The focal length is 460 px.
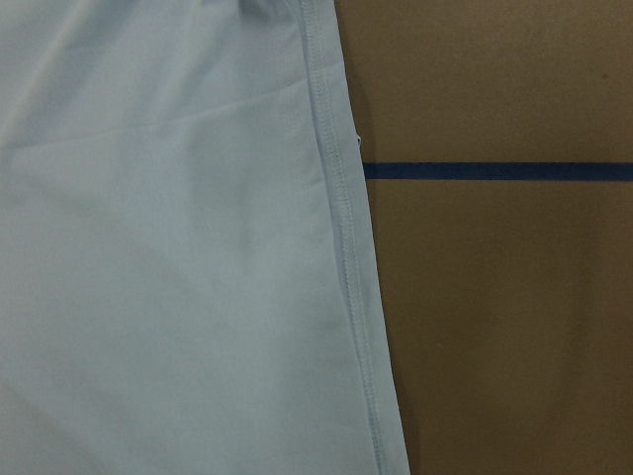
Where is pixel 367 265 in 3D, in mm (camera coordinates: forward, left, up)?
(271, -29, -18)

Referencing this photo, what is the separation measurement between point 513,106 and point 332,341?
0.171 meters

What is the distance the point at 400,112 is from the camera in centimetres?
26.8

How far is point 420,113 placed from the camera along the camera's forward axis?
0.265 meters

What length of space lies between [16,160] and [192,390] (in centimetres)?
20.3

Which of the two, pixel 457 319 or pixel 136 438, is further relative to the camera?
pixel 136 438

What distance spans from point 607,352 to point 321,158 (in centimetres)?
19.1

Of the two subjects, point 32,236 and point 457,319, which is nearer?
point 457,319

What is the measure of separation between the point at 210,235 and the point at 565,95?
0.222m

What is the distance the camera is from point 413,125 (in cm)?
26.6

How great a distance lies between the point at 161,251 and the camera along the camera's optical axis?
11.73 inches

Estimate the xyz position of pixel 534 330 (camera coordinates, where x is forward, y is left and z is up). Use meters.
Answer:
(0.254, -0.121, -0.052)

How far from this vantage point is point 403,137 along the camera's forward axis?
26.7cm

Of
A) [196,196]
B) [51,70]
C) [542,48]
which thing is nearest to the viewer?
[542,48]

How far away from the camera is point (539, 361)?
0.254m

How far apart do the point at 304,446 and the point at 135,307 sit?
14.0cm

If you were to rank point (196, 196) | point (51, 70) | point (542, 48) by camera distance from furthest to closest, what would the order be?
point (51, 70)
point (196, 196)
point (542, 48)

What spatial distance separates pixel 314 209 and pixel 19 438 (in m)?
0.267

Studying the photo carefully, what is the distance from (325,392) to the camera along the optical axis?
276 mm

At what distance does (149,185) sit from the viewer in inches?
11.81

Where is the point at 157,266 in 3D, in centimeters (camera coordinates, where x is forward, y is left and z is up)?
(29.8, 10.4, -2.0)

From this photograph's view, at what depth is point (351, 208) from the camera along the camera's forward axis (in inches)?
10.70

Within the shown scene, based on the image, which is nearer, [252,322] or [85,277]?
[252,322]
